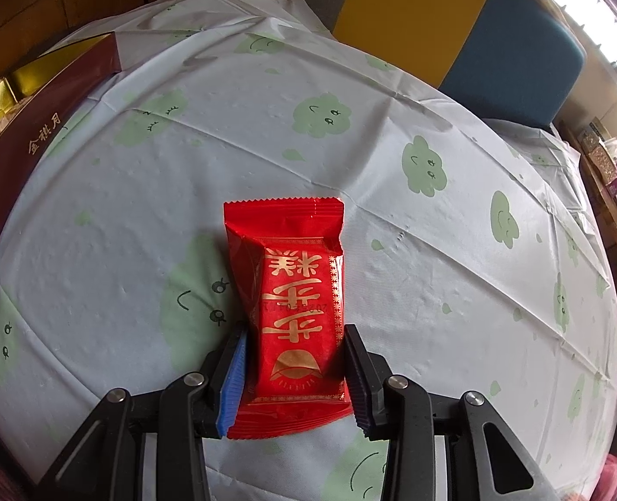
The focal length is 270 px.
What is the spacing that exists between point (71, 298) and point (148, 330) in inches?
2.06

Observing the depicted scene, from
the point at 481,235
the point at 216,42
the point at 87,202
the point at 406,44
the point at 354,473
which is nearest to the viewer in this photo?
the point at 354,473

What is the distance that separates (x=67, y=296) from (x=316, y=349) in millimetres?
132

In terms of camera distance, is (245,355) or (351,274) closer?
(245,355)

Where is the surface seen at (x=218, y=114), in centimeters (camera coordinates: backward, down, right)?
(-16.9, -10.0, -6.4)

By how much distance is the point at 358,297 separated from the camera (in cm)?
13.7

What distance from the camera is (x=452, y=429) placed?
61mm

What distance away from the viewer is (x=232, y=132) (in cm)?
16.4

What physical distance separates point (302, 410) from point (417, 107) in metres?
0.28

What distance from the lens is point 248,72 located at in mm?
199

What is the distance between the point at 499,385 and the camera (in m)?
0.13

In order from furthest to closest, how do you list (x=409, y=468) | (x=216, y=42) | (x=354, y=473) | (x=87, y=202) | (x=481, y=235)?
(x=216, y=42) → (x=481, y=235) → (x=87, y=202) → (x=354, y=473) → (x=409, y=468)

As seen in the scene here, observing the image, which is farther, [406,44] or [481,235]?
[406,44]

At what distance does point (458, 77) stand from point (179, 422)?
902mm

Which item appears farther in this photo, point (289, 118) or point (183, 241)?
point (289, 118)

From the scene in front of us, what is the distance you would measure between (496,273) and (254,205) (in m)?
0.18

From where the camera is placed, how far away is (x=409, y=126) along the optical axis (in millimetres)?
214

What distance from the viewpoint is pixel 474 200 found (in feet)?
0.64

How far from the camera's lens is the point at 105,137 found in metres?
0.14

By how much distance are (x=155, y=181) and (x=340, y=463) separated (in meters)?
0.18

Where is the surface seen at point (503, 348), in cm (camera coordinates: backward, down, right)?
(-14.5, 6.9, 14.2)

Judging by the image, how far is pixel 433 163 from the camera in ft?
0.66

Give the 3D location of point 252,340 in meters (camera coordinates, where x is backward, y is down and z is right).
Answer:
(-0.105, 0.038, -0.023)
